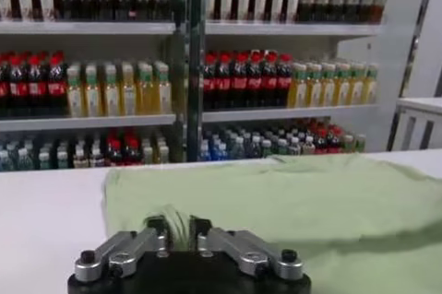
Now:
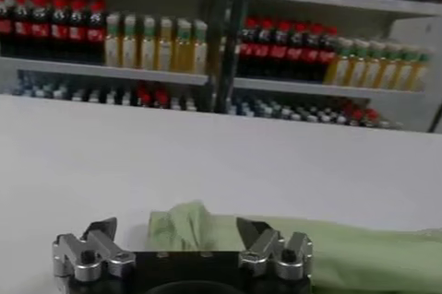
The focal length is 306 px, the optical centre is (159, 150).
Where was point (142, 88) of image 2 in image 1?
[112, 133]
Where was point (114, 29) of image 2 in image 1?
[76, 80]
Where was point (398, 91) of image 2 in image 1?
[355, 106]
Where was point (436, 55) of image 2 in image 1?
[381, 70]
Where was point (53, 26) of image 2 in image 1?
[12, 84]
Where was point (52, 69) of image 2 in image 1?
[14, 128]
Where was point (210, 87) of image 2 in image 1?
[180, 124]
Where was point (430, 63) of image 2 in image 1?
[377, 77]
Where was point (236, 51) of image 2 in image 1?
[200, 87]
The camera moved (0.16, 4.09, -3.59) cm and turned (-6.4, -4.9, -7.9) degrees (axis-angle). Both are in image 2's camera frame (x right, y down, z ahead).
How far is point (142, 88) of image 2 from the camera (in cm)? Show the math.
Same point in image 1: (112, 133)
Lens distortion: small
Without the rotation = (112, 133) rotated by (6.4, 4.9, 7.9) degrees = (143, 94)
Parallax in y = 94 - 88 = 6 px, too small to triangulate
Depth by eye ≈ 144.2 cm
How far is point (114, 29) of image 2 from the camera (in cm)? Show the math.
Same point in image 1: (76, 80)
Lens distortion: small
Without the rotation = (76, 80) rotated by (6.4, 4.9, 7.9) degrees = (114, 35)
Parallax in y = 35 - 29 = 6 px, too small to triangulate
Depth by eye ≈ 121.2 cm
